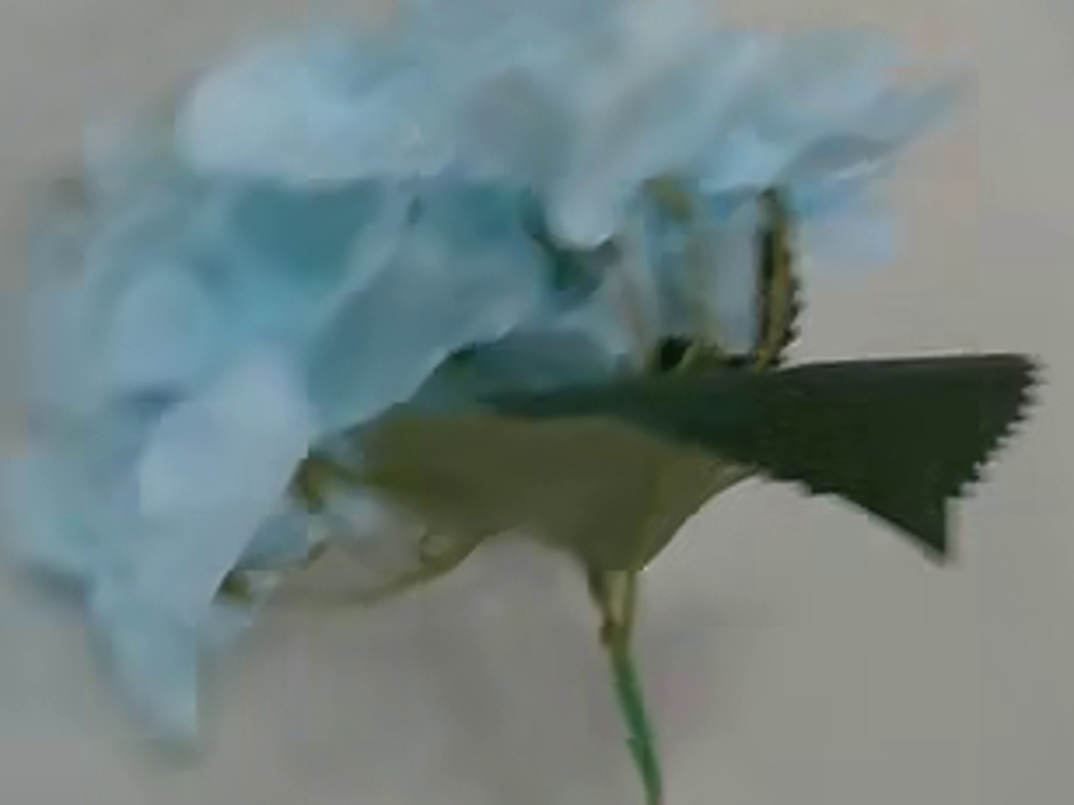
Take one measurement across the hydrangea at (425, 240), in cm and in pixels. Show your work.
Real size: about 13.0 cm
Opposite edges: (9, 533), (728, 29)
Size in pixels = sqrt((728 - 9)^2 + (533 - 29)^2) = 878 px
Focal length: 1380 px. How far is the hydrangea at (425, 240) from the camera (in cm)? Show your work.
Distance = focal length * real size / size in pixels = 1380 * 13.0 / 878 = 20.4 cm
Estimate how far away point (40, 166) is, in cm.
21.3
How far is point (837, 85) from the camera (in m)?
0.223
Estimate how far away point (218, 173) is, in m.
0.182
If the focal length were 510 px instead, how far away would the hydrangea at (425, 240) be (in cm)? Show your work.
Distance = focal length * real size / size in pixels = 510 * 13.0 / 878 = 7.6 cm
